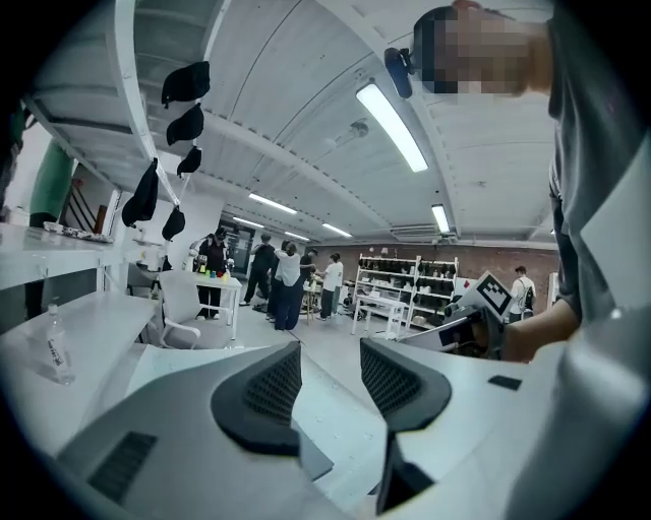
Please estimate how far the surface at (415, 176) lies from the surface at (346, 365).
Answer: Approximately 3.06 m.
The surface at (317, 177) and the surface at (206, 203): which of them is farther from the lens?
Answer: The surface at (206, 203).
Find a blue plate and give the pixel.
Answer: Not in frame.
